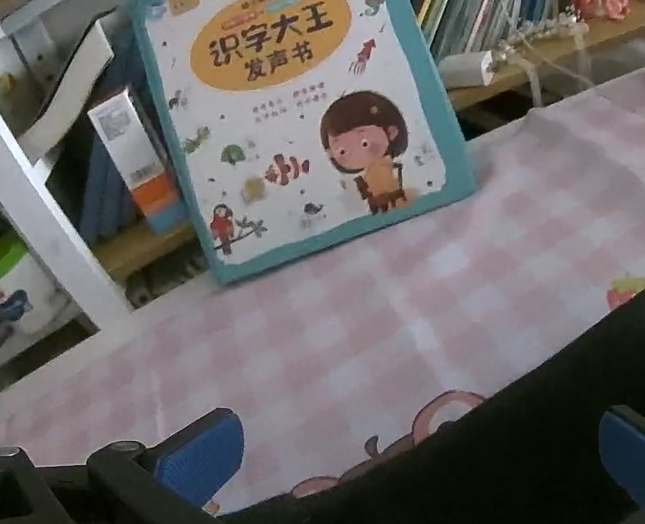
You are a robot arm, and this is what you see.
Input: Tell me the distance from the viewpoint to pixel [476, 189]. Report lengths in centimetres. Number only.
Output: 44
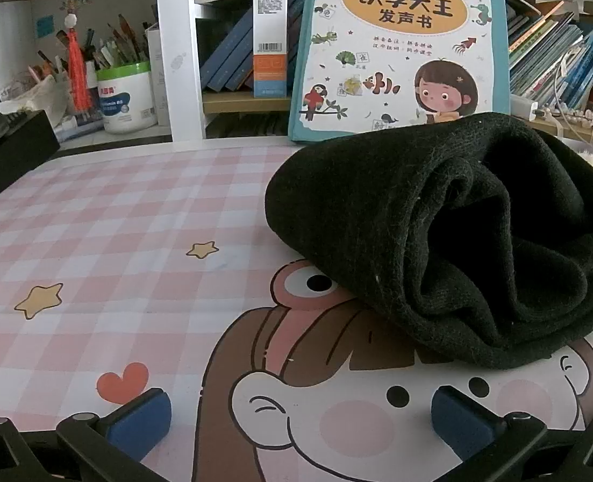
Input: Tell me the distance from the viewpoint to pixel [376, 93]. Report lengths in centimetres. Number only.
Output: 40
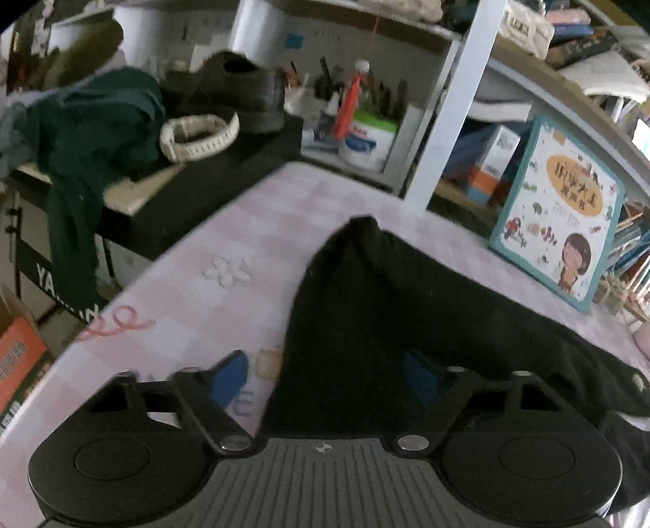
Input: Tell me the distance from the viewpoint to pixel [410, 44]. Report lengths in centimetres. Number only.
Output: 51
